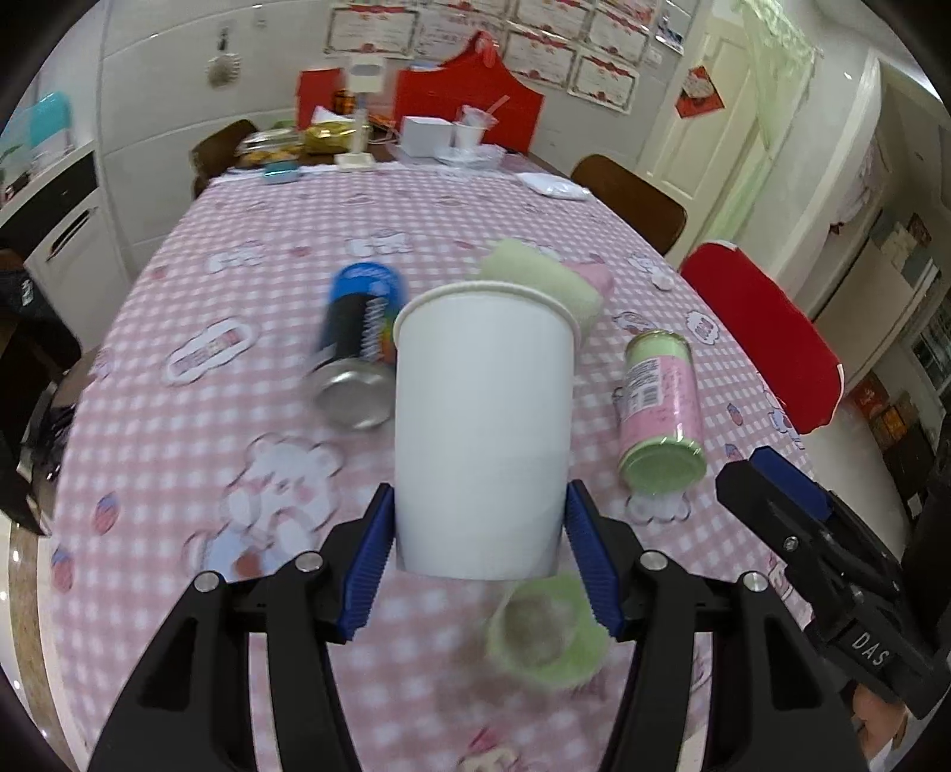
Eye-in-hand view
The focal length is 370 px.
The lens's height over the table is 214 mm.
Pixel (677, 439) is 65 mm above the table.
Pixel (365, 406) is 32 mm above the table.
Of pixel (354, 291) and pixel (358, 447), pixel (354, 291) is higher.
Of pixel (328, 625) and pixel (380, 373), pixel (328, 625) is higher.
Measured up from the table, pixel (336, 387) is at 48 mm.
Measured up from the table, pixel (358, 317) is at 63 mm.
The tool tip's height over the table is 94 mm.
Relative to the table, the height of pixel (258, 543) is 0 mm.
